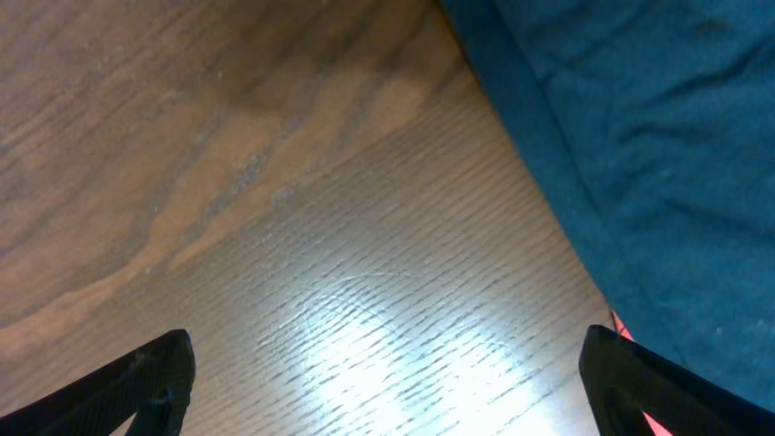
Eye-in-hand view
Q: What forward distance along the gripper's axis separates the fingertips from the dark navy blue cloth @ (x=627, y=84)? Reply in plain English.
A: 9.7 cm more.
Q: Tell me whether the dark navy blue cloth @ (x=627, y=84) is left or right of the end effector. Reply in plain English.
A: Right for the dark navy blue cloth @ (x=627, y=84).
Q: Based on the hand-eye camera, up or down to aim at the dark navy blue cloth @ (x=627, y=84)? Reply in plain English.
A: I'd say up.
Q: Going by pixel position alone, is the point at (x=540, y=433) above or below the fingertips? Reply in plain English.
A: The point at (x=540, y=433) appears below the fingertips in the image.
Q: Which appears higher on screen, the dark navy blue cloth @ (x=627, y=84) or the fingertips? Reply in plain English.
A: The dark navy blue cloth @ (x=627, y=84) is higher in the photo.
